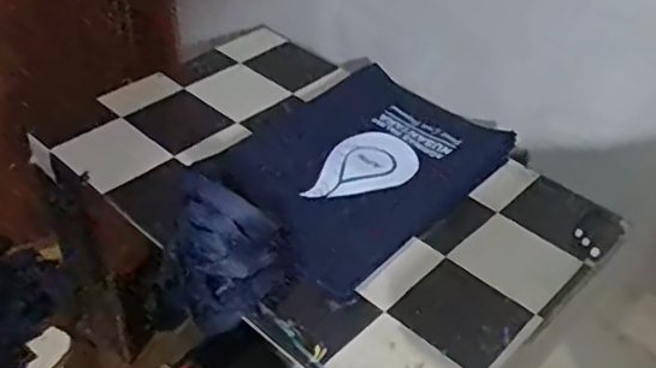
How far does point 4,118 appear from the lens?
0.994 m

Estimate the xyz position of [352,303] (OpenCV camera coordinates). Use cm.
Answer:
(3.0, 14.8, 84.8)

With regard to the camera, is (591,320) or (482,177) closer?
(591,320)

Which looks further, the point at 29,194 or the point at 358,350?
the point at 29,194

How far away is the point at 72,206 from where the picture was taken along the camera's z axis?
1.183 meters

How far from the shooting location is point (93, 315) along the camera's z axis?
4.349ft

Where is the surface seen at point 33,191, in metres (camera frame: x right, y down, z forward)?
(-0.483, 0.013, 1.137)

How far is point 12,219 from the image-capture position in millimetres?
1164

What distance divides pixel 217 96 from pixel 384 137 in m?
0.371

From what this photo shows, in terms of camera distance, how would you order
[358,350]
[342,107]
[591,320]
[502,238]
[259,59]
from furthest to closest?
[259,59] > [342,107] > [502,238] > [358,350] > [591,320]

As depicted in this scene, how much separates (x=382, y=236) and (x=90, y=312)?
66.2 cm

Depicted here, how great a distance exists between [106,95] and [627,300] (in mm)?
905

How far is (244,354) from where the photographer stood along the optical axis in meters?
1.123

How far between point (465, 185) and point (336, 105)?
25.9 cm

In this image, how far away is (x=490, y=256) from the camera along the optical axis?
0.952 m

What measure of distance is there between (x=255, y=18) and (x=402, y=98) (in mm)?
483

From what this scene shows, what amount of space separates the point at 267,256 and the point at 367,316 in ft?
0.466

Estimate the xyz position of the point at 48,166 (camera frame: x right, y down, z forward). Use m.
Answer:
(-0.444, -0.028, 1.102)

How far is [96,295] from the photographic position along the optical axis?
1.309 metres

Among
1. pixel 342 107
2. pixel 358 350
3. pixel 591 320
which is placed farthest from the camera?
pixel 342 107

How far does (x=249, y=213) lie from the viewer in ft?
2.654

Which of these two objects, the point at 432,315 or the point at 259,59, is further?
the point at 259,59

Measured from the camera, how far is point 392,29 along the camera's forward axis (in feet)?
4.387
